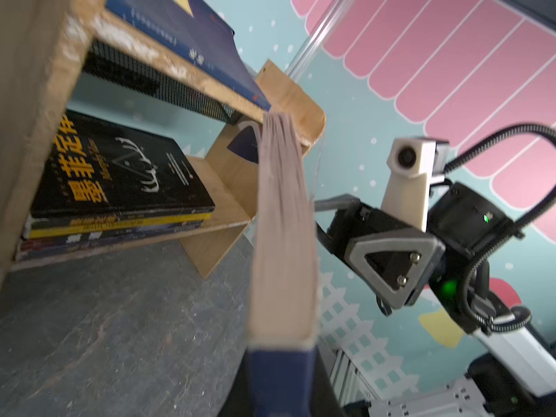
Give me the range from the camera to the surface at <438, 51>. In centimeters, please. 61.2 centimeters
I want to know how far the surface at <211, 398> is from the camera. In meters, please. 0.442 meters
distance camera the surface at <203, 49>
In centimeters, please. 20.5 centimeters
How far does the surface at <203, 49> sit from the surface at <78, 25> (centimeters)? 9.8 centimeters
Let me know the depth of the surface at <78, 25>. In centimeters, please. 12.6 centimeters
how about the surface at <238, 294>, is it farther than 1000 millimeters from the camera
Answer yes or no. no
